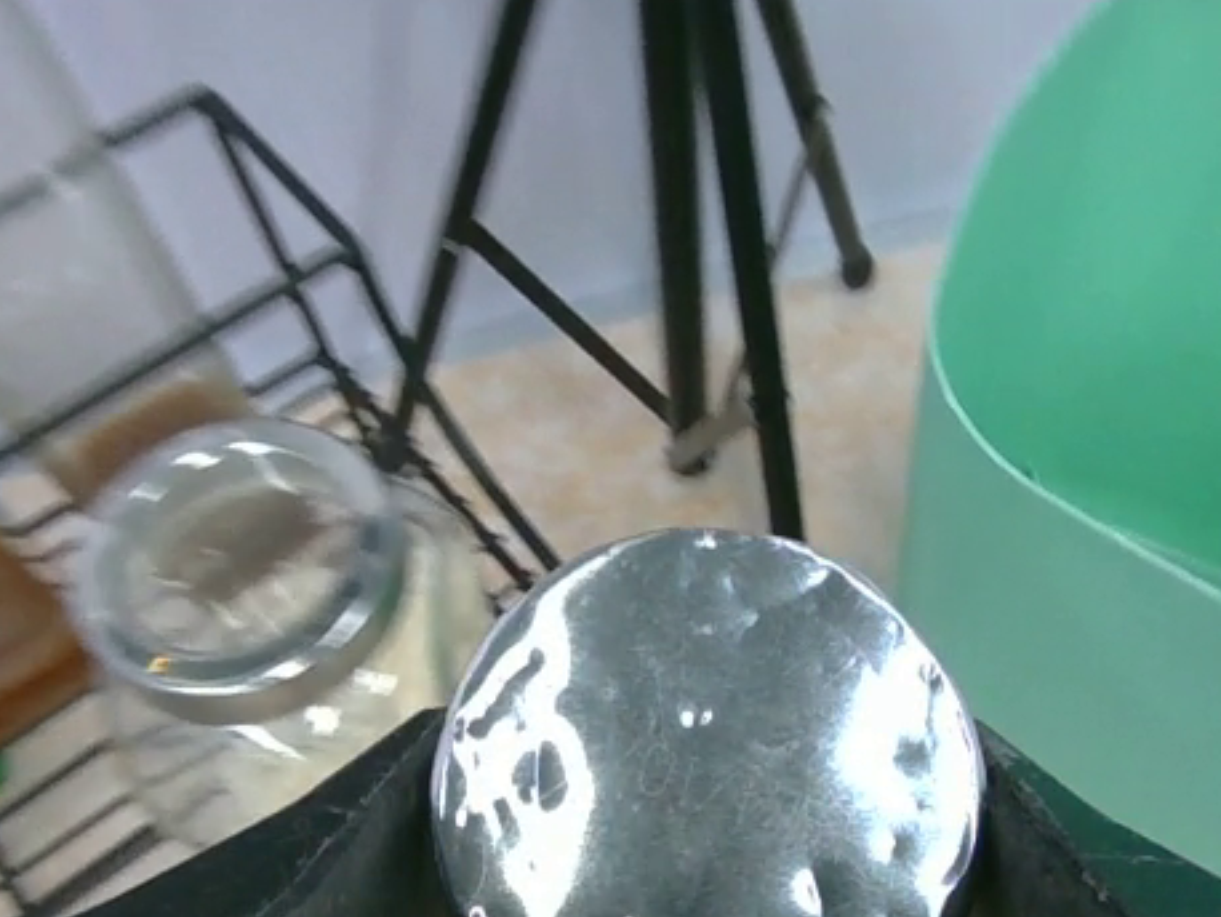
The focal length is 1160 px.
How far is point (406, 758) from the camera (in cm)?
12.4
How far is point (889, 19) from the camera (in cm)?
53.1
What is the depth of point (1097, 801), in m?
0.32
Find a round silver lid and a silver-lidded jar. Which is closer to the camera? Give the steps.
Round silver lid: pixel (707, 785), depth ≈ 11.5 cm
Silver-lidded jar: pixel (275, 598), depth ≈ 24.6 cm
Comparison: 11.5 < 24.6
Closer to the camera: round silver lid
